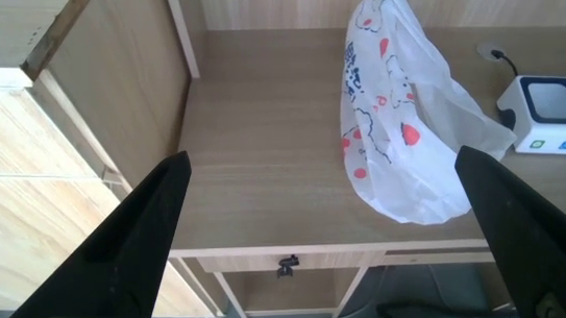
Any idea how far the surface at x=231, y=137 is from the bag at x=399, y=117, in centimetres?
26.0 cm
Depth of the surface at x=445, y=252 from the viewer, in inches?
19.5 in
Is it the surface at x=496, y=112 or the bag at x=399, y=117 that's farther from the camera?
the surface at x=496, y=112
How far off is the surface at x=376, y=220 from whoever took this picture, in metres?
0.468 m
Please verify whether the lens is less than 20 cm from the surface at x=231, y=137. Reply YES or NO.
NO
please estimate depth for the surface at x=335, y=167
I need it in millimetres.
521 mm
